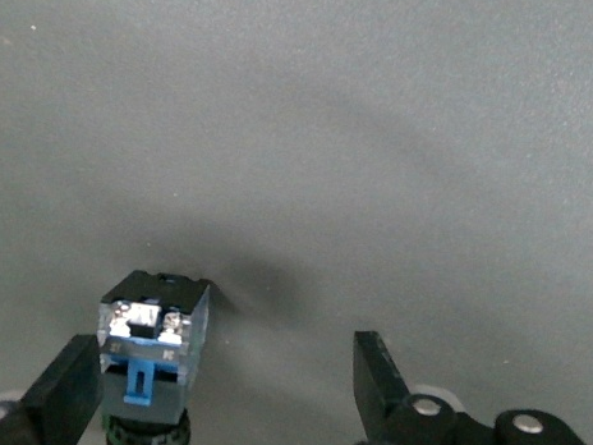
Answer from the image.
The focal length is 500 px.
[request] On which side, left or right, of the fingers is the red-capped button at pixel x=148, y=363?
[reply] left
